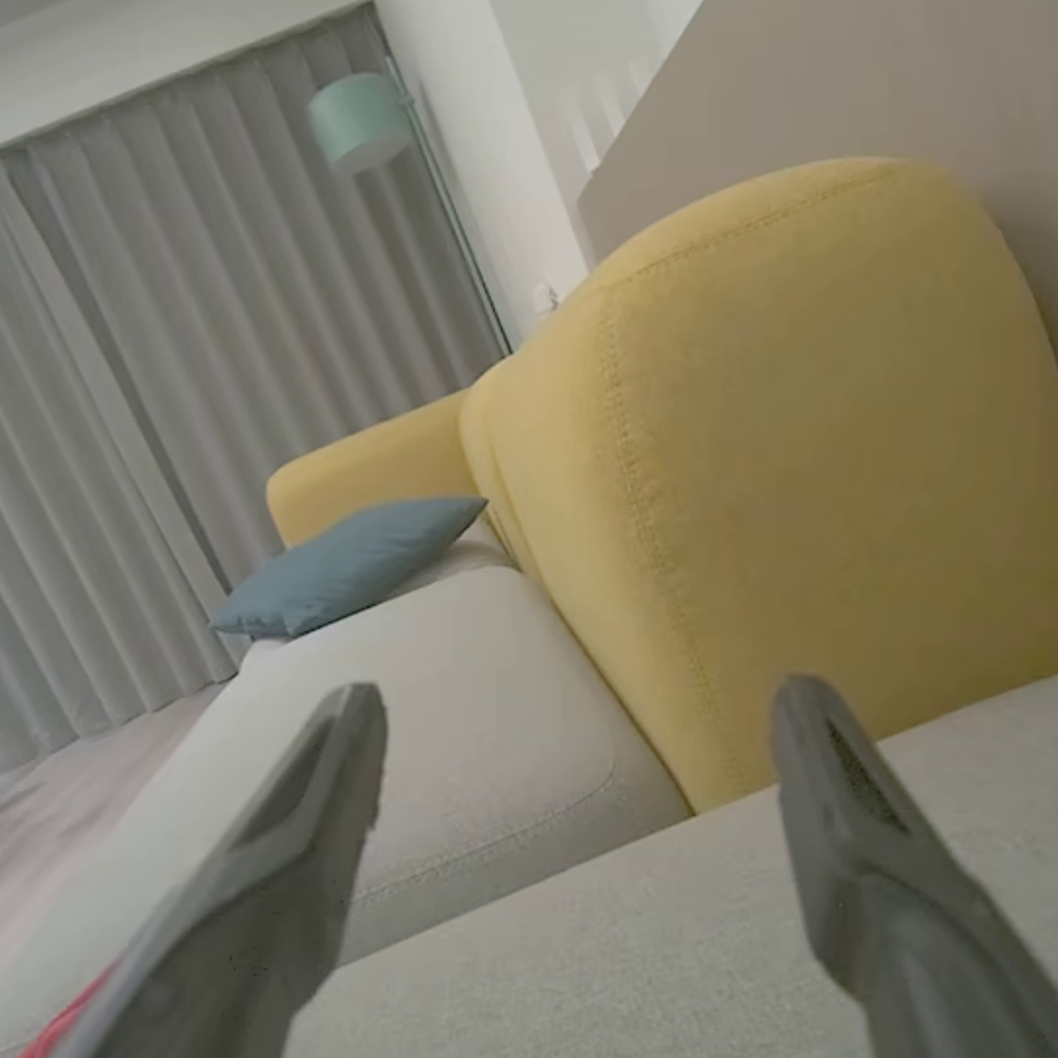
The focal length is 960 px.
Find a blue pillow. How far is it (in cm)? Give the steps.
Location: (336, 573)
Edges: (234, 632), (473, 496)
Apparent size = sqrt((473 - 234)^2 + (632 - 496)^2) = 275 px
True size: about 53.3 cm
Depth = focal length * true size / apparent size = 960 * 53.3 / 275 = 186.1 cm
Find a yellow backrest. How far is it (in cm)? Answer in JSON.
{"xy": [768, 443], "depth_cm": 57.1}
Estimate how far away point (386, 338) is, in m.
3.662
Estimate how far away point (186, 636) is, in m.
3.758
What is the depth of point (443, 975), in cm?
44.0
